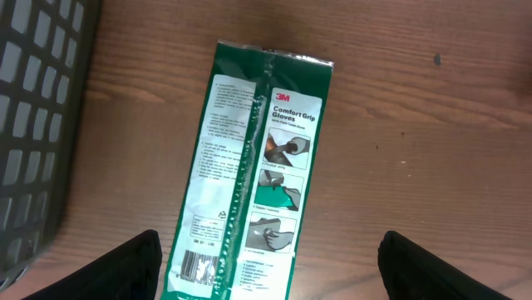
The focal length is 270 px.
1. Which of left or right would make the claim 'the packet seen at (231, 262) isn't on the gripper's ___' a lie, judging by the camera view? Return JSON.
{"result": "left"}
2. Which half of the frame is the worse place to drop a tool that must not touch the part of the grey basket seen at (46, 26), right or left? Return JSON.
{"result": "left"}
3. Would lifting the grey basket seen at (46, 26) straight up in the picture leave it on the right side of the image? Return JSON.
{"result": "no"}
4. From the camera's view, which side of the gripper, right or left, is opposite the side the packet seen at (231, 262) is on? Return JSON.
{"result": "right"}
